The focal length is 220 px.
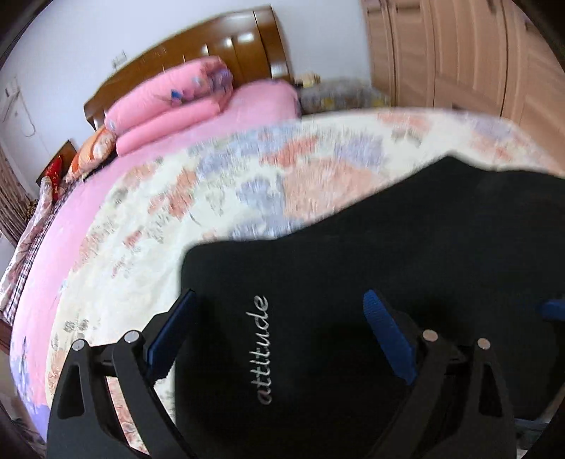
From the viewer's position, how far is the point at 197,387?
9.9 centimetres

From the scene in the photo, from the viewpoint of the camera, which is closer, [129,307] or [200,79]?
[129,307]

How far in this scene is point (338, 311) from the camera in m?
0.121

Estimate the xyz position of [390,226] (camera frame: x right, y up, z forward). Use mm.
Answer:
(85, 5, 158)

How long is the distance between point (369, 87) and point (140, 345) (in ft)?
4.901

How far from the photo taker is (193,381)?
10.0 cm

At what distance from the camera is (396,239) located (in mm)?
148

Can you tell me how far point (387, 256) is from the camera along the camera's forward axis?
140 mm

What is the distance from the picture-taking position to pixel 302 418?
9.0 centimetres

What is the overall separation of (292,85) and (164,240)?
4.304ft

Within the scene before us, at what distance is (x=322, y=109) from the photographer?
43.21 inches

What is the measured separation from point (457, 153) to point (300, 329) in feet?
1.050

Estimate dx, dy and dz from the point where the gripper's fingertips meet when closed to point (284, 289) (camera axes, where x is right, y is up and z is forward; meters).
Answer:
(0.002, 0.000, 0.001)

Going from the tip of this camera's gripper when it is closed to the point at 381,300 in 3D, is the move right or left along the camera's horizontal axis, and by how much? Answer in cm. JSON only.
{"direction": "right", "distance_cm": 4.8}

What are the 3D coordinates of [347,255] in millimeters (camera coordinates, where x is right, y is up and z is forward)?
(44, -15, 142)

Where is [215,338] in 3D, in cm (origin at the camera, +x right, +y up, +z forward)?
(-3.9, -6.2, 11.3)

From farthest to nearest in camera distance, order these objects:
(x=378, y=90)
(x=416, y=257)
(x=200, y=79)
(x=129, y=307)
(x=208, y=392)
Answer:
(x=378, y=90) → (x=200, y=79) → (x=129, y=307) → (x=416, y=257) → (x=208, y=392)

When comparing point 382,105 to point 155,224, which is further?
point 382,105

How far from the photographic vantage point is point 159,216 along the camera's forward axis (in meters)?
0.279

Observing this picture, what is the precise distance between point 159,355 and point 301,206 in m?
0.187

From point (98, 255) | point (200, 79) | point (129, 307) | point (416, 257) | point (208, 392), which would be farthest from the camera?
point (200, 79)

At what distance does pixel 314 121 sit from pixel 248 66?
1.136 metres

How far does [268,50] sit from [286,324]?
1519mm

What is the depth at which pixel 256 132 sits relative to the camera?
1.219ft

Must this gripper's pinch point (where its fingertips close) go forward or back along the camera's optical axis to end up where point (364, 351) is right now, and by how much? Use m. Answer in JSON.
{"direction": "back", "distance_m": 0.023}

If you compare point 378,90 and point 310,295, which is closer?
point 310,295

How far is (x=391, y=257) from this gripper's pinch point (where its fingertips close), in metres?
0.079
